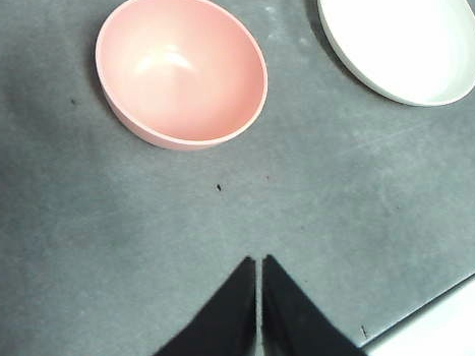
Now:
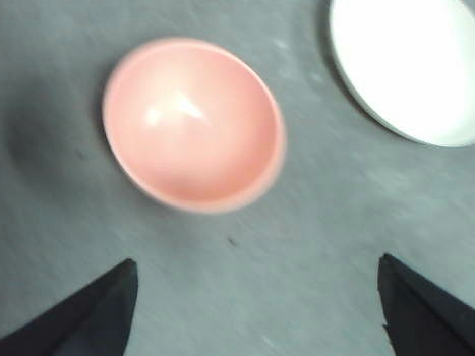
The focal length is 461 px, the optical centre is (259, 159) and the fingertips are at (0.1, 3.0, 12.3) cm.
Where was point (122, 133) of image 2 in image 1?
[113, 75]
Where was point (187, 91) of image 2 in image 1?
[176, 41]
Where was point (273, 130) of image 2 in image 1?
[260, 80]
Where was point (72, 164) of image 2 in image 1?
[65, 109]
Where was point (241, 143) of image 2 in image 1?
[229, 92]
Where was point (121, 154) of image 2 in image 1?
[113, 93]
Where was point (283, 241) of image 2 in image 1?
[268, 189]
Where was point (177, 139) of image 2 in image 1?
[167, 86]
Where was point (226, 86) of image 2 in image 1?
[214, 38]
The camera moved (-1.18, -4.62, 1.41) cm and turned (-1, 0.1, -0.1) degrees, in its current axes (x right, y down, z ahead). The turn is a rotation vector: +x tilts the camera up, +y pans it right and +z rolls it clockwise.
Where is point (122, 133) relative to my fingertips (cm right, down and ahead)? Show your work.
In image 1: (113, 75)
Lens distortion: small
Corrected for the turn = (113, 75) rotated by (1, -0.1, 0.1) degrees = (112, 66)
Disparity in y = 66 - 133 = -67 px
Pixels from centre = 66 - 159 = -93 px
Depth = (focal length * move down - pixels from centre * move ahead) / disparity = (461 * (-4.62) - (-93) * 1.41) / (-67) = (-2129.82 - (-131.13)) / (-67) = -1998.69 / (-67) = 29.8 cm
Right of the camera = (x - centre x) * depth / focal length = (122 - 259) * 29.8 / 461 = -8.9 cm
Down from the camera = (y - centre y) * depth / focal length = (133 - 159) * 29.8 / 461 = -1.7 cm
Offset = (right, down, depth) - fingertips = (-8.9, -1.7, 29.8) - (0.1, 3.0, 12.3) = (-9.0, -4.7, 17.5) cm
Between the fingers? no
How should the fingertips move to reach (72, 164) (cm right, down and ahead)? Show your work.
In image 1: (65, 109)
Lens distortion: small
Corrected for the turn = (65, 109) rotated by (1, -0.1, 0.1) degrees = (64, 100)
Disparity in y = 100 - 164 = -64 px
Pixels from centre = 100 - 159 = -59 px
Depth = (focal length * move down - pixels from centre * move ahead) / disparity = (461 * (-4.62) - (-59) * 1.41) / (-64) = (-2129.82 - (-83.19)) / (-64) = -2046.63 / (-64) = 32.0 cm
Right of the camera = (x - centre x) * depth / focal length = (72 - 259) * 32.0 / 461 = -13.0 cm
Down from the camera = (y - centre y) * depth / focal length = (164 - 159) * 32.0 / 461 = 0.3 cm
Offset = (right, down, depth) - fingertips = (-13.0, 0.3, 32.0) - (0.1, 3.0, 12.3) = (-13.1, -2.7, 19.7) cm
Between the fingers? no
